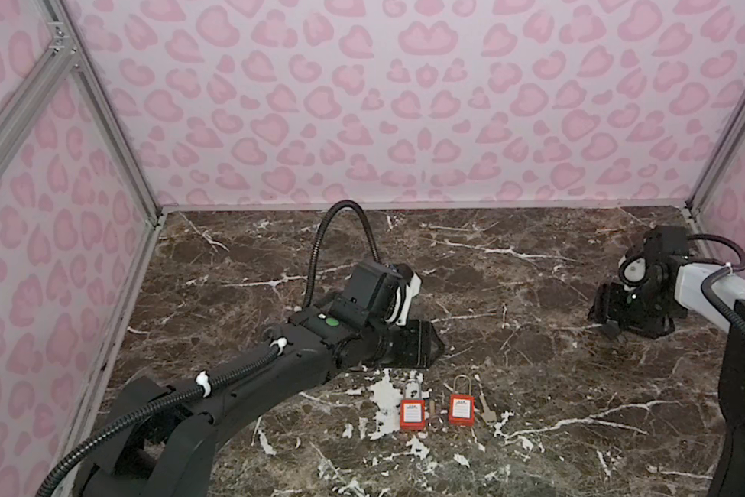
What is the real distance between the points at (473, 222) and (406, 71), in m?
0.345
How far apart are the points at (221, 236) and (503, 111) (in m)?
0.622
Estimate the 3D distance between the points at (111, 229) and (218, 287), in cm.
24.6
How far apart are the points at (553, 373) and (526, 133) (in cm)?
47.0
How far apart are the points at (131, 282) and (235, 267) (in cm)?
22.5
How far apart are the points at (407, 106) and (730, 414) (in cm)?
74.3
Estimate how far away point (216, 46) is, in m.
0.987
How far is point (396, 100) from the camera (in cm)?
106.9
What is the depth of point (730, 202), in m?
1.173
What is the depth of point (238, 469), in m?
0.879
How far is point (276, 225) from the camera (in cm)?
120.7
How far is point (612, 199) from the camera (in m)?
1.259
